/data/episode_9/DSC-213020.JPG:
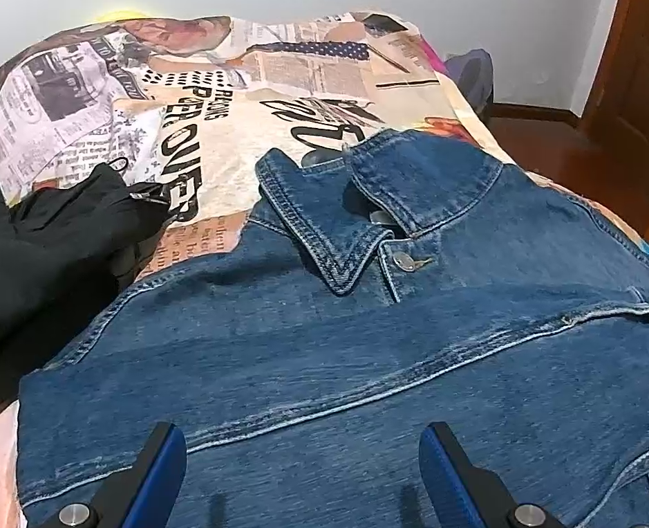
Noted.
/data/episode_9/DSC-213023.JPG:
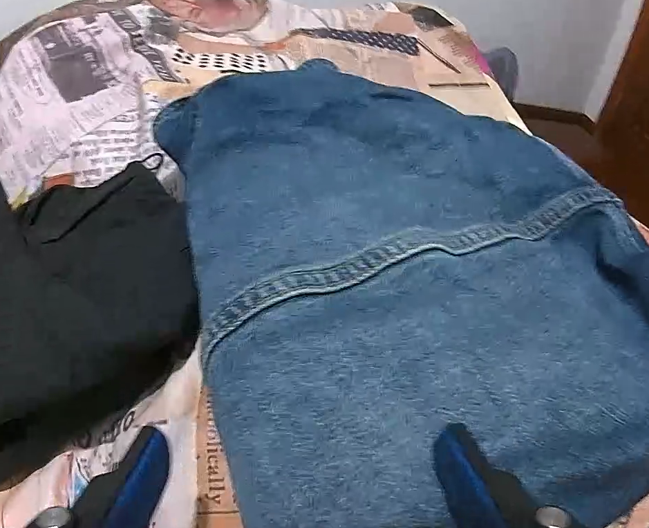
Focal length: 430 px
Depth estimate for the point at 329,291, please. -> 15.3 cm
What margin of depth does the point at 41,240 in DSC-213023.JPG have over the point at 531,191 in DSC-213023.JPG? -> 6.5 cm
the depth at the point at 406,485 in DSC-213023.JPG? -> 10.4 cm
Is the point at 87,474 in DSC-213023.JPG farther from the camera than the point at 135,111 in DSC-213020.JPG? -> no
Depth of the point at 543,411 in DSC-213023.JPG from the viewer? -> 12.1 cm
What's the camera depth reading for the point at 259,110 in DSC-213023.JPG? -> 22.2 cm
